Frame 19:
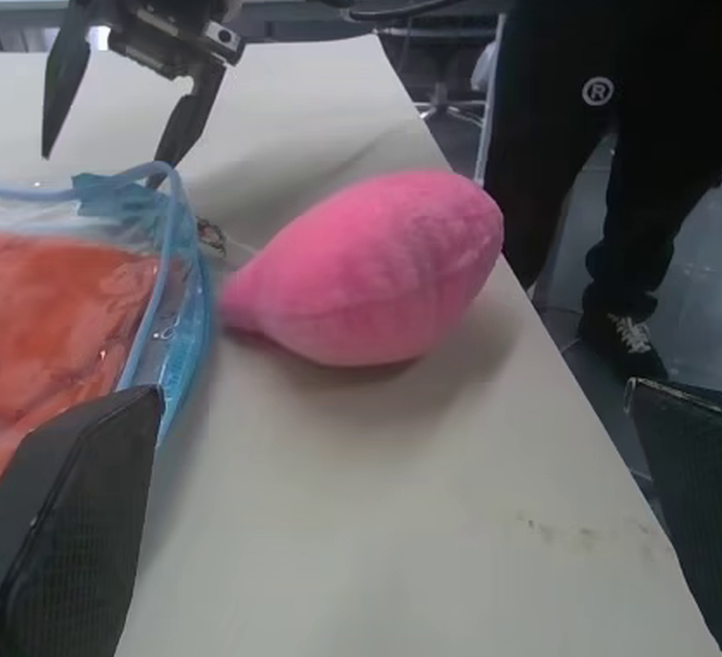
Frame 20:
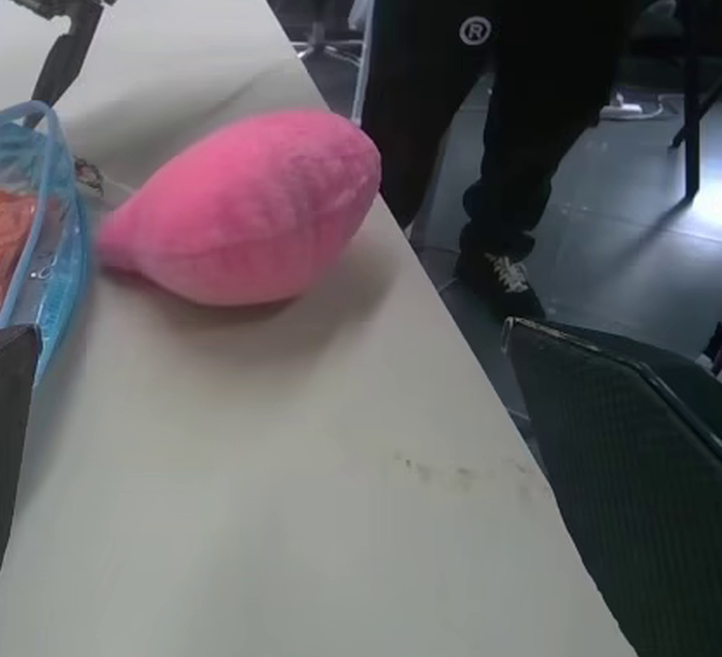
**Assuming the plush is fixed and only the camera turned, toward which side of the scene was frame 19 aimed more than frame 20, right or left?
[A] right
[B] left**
B

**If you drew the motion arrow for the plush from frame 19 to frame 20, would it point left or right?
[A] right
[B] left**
B

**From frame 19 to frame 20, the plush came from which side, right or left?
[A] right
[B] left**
A

